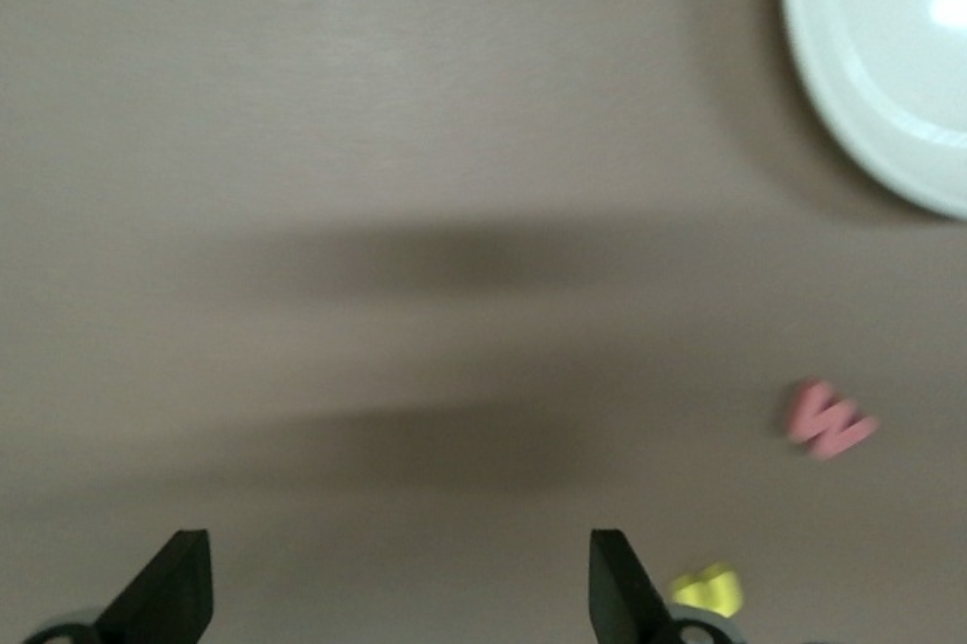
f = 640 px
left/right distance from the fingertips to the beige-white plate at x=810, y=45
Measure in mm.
It's 140 mm right.

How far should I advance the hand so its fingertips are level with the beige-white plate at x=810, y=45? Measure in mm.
73 mm or so.

